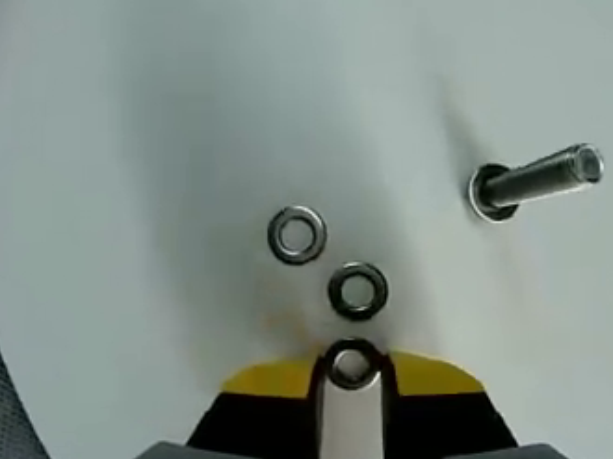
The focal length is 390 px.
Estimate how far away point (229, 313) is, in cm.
12.7
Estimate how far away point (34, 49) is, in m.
0.144
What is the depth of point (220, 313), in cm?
12.7
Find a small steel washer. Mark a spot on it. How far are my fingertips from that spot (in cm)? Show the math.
Where the fingertips would meet: pixel (366, 344), depth ≈ 12.8 cm
Small steel washer: pixel (294, 214), depth ≈ 13.0 cm
Ahead = object depth - fingertip depth = 13.0 - 12.8 = 0.2 cm
Right of the fingertips ≈ -2.5 cm
Down from the fingertips ≈ -4.5 cm
Distance = sqrt(ahead^2 + right^2 + down^2) = sqrt(0.2^2 + (-2.5)^2 + (-4.5)^2) = 5.2 cm
